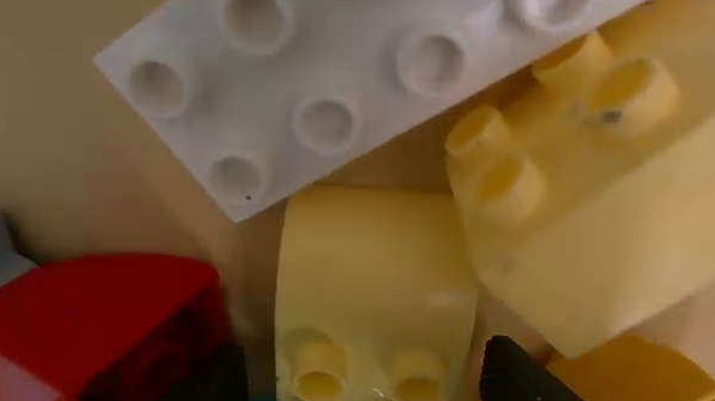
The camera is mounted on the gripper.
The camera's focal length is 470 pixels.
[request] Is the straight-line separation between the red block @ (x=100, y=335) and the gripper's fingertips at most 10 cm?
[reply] Yes
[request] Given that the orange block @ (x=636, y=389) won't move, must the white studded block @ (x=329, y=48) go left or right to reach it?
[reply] Right
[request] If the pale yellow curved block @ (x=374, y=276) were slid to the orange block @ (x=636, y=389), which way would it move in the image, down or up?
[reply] Down
